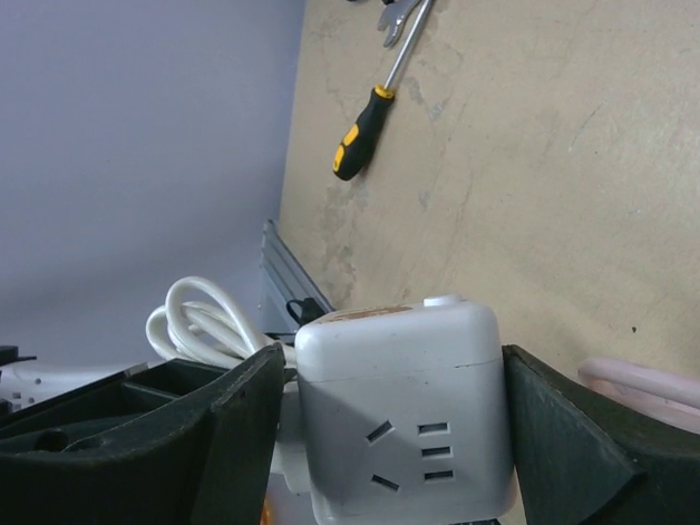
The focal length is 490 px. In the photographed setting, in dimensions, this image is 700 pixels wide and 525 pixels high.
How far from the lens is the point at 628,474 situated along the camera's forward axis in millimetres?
62

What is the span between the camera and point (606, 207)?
248mm

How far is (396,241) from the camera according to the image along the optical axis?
1.452 ft

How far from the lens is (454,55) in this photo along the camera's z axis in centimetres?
35.8

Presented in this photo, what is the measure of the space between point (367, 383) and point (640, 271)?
0.596 ft

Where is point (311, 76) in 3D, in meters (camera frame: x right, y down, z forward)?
(-0.046, -0.230, 0.607)

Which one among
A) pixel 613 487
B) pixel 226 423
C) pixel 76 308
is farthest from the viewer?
pixel 76 308

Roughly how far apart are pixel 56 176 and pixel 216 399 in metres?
0.634

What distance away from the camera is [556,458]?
9.2cm

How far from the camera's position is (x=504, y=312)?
32.1 centimetres

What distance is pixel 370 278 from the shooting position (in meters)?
0.487

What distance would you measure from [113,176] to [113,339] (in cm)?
25.2

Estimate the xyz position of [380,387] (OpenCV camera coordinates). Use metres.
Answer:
(0.008, 0.032, 0.124)

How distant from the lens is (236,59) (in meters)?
0.639

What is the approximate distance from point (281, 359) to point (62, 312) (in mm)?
680

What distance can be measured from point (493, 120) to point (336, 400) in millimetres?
260

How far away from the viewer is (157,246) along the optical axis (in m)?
0.716

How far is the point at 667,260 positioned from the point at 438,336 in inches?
6.49

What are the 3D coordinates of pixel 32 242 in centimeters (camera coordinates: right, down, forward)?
(-39.8, -2.5, 65.1)

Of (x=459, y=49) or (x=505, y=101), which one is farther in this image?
(x=459, y=49)

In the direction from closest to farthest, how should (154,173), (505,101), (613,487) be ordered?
1. (613,487)
2. (505,101)
3. (154,173)

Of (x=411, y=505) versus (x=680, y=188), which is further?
(x=680, y=188)

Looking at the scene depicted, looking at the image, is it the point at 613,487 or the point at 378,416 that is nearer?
the point at 613,487
